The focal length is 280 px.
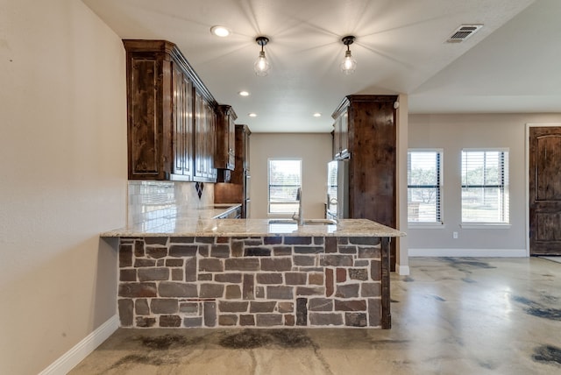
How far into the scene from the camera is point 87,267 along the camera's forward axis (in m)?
2.08

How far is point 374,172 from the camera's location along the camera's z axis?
4.07 m

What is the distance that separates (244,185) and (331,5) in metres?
4.13

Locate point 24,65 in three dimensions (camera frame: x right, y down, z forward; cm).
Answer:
(-141, -67, 155)

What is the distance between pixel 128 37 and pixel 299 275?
254cm

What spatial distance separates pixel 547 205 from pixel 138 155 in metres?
6.72

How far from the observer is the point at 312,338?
2.30 meters

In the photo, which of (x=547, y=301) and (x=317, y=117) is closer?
(x=547, y=301)

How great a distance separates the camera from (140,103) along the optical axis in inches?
99.3

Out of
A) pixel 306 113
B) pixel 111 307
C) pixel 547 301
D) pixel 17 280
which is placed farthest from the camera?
pixel 306 113

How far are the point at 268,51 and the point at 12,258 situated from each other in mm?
2428

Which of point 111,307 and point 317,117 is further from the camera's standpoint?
point 317,117

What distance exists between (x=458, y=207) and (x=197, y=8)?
5.22m

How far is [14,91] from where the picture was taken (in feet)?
4.91

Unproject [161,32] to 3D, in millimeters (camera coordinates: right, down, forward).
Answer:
(-995, -1296, 2363)

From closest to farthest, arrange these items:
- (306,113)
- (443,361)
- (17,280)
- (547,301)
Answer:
(17,280) < (443,361) < (547,301) < (306,113)

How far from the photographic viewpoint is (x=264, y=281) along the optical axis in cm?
247

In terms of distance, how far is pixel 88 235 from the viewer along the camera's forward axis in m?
2.08

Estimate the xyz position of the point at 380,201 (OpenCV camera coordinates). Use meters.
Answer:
(1.45, 0.21, 4.08)

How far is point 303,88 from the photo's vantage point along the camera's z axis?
371cm

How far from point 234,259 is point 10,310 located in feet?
4.64

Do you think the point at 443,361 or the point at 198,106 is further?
the point at 198,106

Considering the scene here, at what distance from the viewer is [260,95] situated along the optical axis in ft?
13.1
